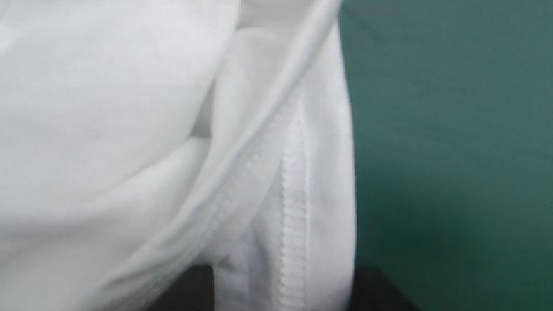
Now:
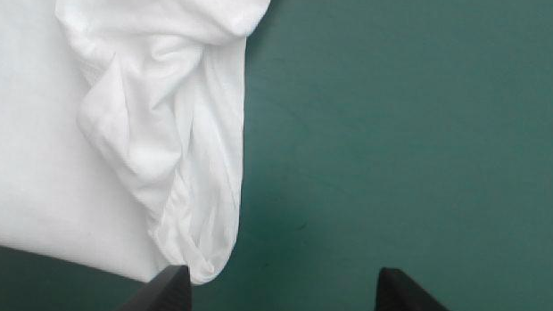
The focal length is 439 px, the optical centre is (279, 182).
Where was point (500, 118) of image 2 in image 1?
out of view
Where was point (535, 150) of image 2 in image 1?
out of view
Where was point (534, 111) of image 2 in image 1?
out of view
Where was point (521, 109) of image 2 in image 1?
out of view
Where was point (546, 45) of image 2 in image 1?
out of view
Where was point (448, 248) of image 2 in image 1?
out of view
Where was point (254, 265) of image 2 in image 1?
out of view
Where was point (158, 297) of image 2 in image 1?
on the gripper
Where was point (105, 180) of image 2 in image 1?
out of view
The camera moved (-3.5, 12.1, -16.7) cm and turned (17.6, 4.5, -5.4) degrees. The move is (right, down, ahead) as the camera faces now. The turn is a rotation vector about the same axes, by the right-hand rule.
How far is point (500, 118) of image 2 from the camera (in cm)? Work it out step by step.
Same point in image 1: out of view, so can't triangulate
Depth ≈ 27.6 cm
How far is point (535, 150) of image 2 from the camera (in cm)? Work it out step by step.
Same point in image 1: out of view, so can't triangulate
Depth ≈ 27.8 cm
